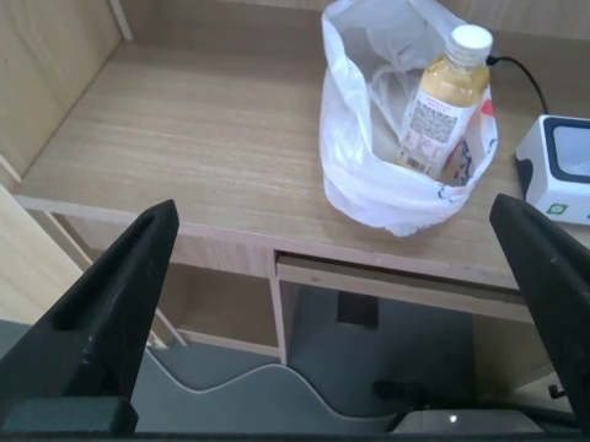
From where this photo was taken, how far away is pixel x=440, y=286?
About 51.1cm
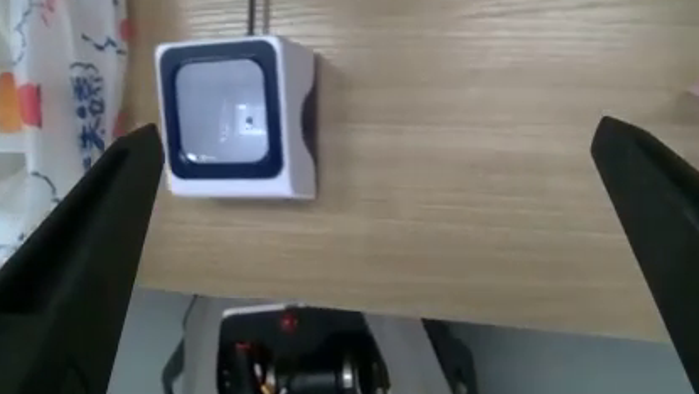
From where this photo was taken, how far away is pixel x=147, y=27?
About 44.0cm
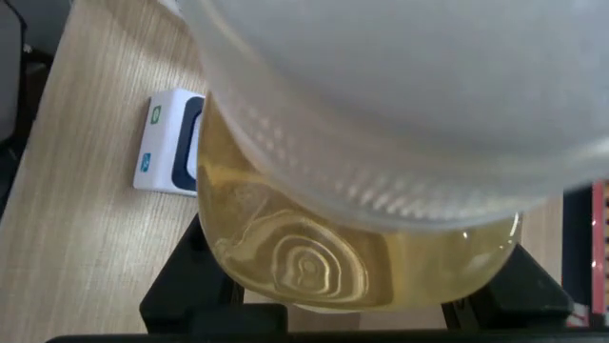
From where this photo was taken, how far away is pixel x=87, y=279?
About 27.2cm
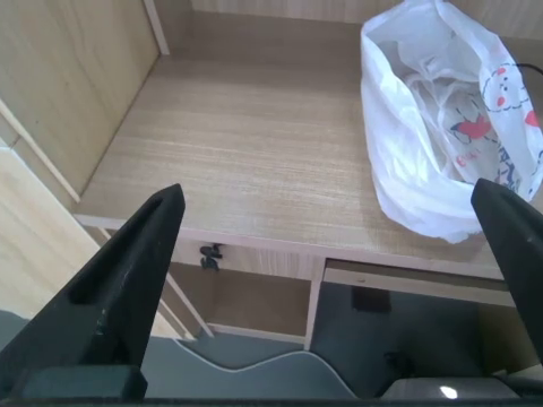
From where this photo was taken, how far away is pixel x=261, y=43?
About 64.2cm
